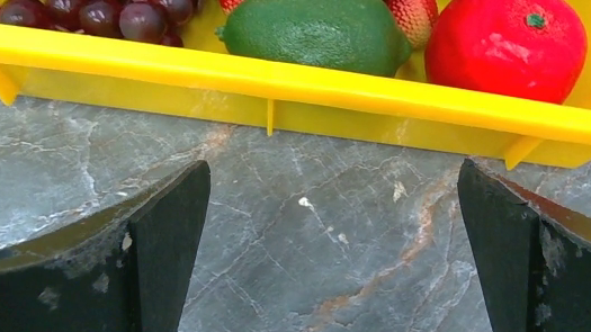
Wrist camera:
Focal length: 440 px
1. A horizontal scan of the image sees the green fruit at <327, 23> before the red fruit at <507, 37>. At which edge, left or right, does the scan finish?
Right
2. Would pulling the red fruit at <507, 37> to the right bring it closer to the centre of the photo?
No
